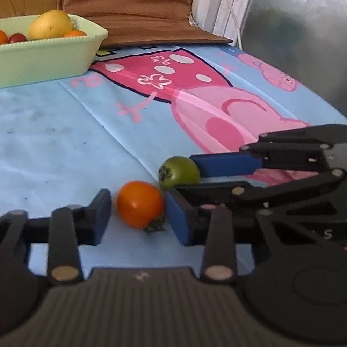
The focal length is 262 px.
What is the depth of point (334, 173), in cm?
12.3
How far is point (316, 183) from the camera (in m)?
0.119
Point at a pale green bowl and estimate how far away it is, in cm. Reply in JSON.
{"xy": [37, 62], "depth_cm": 25.7}
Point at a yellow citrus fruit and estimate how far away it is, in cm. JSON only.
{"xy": [50, 24], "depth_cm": 32.4}
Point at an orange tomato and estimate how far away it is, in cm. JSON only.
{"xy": [140, 204], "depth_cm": 14.7}
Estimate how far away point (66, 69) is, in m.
0.287
